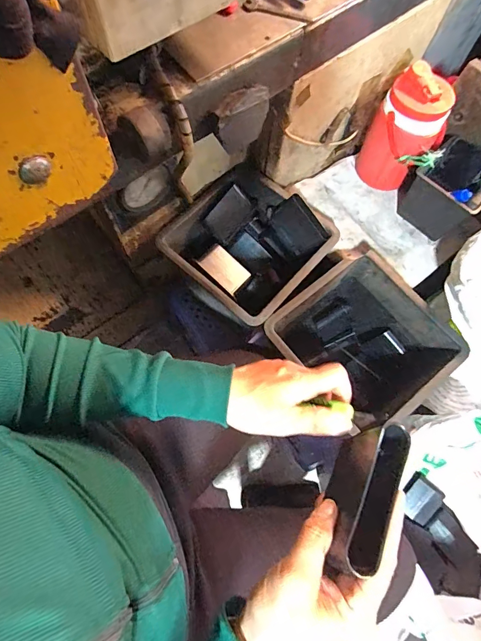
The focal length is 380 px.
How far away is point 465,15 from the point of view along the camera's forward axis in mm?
764

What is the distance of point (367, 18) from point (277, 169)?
0.886 ft

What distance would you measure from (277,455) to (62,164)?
3.014ft

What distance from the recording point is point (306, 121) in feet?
2.17

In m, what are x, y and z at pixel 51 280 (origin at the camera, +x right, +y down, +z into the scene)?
(-0.421, -0.093, 0.820)

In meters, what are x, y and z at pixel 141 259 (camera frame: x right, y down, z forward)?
(-0.226, -0.142, 0.843)

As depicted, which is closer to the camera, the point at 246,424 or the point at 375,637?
the point at 246,424

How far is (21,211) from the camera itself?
0.35m

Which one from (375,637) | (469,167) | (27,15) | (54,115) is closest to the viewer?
(27,15)

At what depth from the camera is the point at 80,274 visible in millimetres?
833

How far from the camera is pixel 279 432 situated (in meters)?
0.34

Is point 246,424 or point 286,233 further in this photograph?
point 286,233

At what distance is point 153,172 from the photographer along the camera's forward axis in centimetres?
60.4

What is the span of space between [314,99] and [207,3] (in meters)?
0.34

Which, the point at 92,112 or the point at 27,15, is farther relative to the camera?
the point at 92,112

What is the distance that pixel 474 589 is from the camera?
0.91 m

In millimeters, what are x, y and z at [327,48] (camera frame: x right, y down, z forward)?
(130, -412, 553)

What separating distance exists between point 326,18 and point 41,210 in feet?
1.50

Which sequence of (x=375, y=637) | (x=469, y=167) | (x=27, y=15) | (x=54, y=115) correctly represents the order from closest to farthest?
(x=27, y=15) < (x=54, y=115) < (x=469, y=167) < (x=375, y=637)

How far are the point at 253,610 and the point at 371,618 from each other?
0.247 ft

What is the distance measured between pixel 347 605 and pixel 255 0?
65.1 centimetres

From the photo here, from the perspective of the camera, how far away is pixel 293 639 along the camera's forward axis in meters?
0.25

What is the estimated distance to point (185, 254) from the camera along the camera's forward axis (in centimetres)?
76.1
